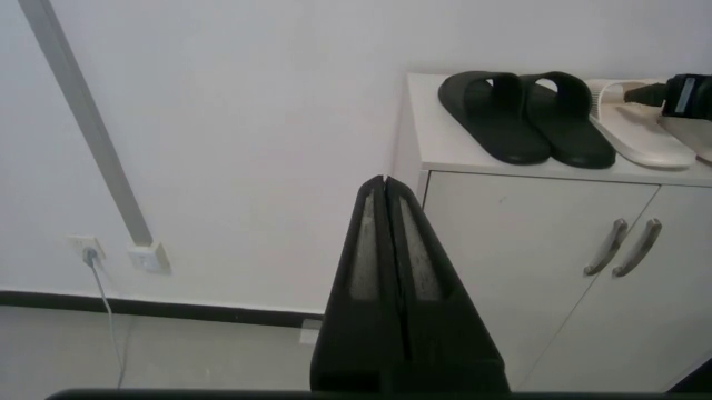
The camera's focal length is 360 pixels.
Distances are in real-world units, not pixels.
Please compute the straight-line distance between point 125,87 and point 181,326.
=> 61.3 centimeters
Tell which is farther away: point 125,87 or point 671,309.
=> point 125,87
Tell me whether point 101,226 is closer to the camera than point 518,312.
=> no
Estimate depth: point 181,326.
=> 90.7 centimeters
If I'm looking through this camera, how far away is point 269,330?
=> 91.0 centimeters
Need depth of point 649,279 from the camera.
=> 42.3 centimeters
